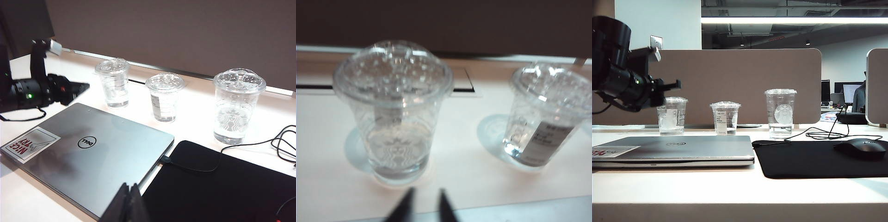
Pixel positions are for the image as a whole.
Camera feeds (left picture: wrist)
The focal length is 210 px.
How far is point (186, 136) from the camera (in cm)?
50.3
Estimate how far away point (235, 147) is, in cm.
46.5
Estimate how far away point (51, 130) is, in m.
0.507
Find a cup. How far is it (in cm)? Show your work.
Location: (112, 83)
Edge pixels: (112, 59), (112, 107)
Size in pixels = 107 - 59 = 48 px
True size: about 13.8 cm
Depth = focal length * true size / size in pixels = 210 * 13.8 / 48 = 60.4 cm
